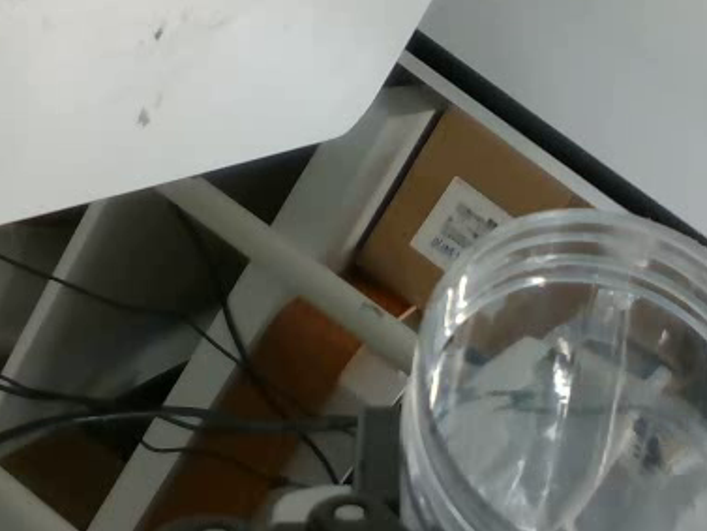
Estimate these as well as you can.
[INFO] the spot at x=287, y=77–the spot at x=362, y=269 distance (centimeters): 77.7
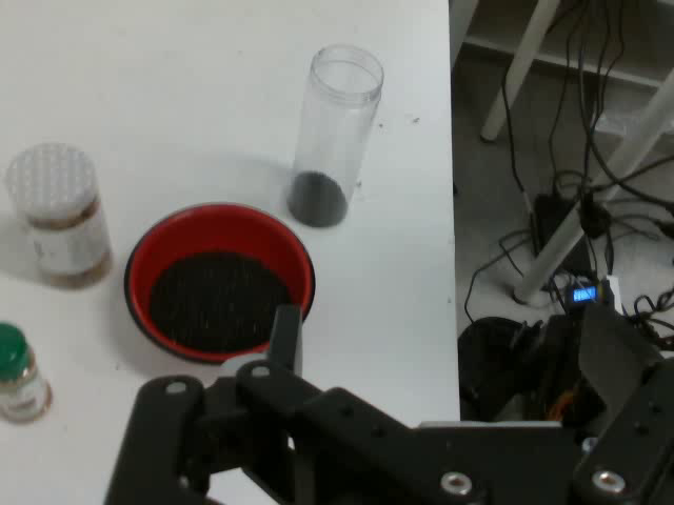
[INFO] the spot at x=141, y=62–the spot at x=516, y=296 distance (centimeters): 86.4
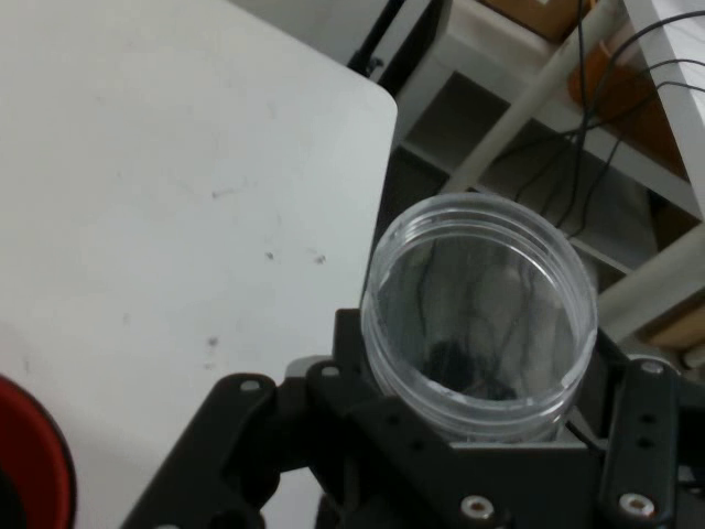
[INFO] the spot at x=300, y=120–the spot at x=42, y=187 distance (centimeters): 26.0
